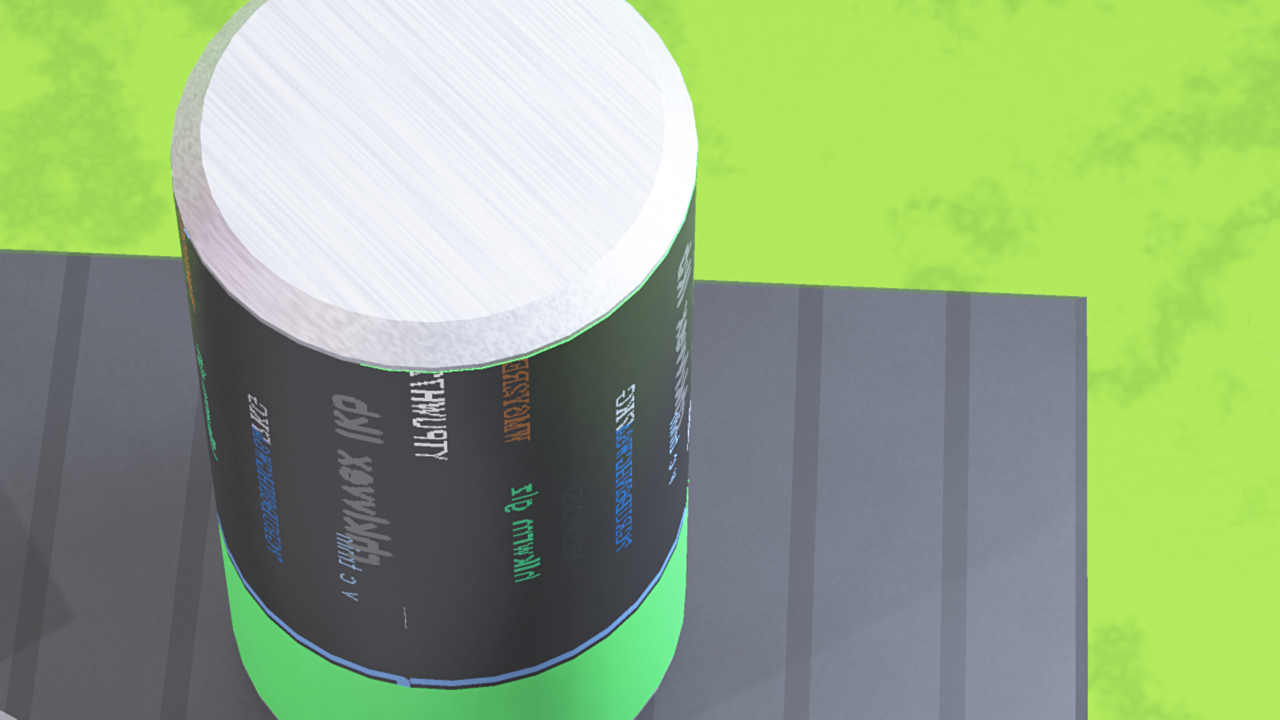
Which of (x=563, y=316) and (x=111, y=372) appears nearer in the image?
(x=563, y=316)

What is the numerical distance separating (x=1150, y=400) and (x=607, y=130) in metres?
0.887

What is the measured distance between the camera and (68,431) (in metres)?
0.707

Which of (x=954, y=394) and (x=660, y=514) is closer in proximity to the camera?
(x=660, y=514)

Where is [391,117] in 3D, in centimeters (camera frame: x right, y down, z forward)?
(-3.1, -3.0, 58.9)

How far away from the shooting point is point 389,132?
0.588m

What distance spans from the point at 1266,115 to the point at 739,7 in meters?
0.174

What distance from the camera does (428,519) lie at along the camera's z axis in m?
0.605

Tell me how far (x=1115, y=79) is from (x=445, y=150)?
957 mm

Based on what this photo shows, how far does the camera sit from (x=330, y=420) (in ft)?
1.934

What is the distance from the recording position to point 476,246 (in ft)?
1.900

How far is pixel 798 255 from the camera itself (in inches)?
58.55

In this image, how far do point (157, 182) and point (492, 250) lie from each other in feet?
3.061

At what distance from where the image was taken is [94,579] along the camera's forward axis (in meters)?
0.694

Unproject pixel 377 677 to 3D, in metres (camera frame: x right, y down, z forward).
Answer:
(-0.036, 0.043, 0.644)

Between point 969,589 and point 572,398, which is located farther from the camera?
point 969,589

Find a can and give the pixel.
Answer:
(444, 351)

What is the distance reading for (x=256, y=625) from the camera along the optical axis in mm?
658
